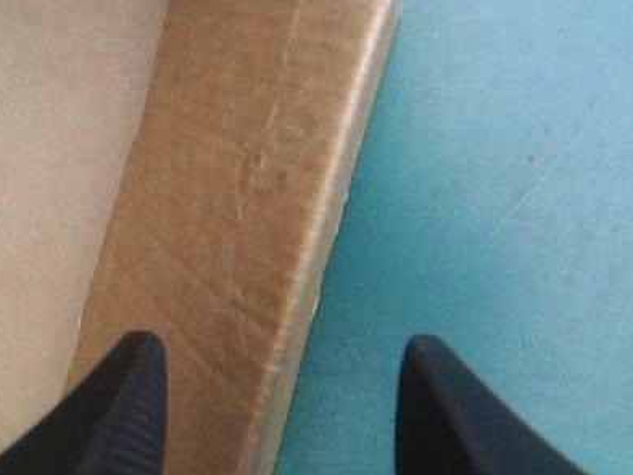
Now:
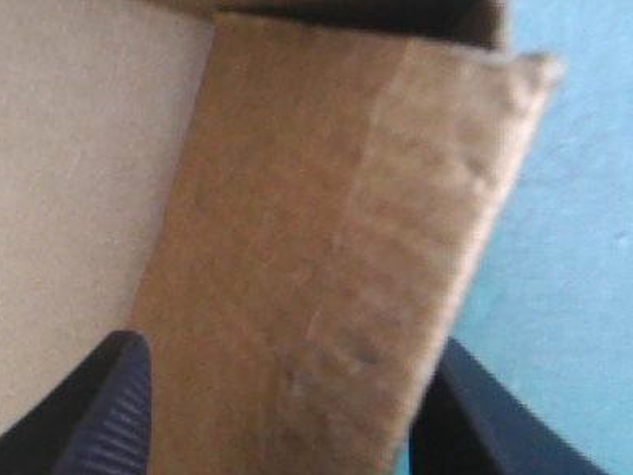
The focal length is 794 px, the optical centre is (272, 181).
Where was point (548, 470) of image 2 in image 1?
on the gripper
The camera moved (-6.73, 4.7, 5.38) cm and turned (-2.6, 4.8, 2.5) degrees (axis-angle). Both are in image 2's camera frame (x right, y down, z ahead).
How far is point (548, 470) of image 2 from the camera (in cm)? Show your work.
In image 1: it moves with the camera, so can't triangulate
Depth ≈ 8.2 cm
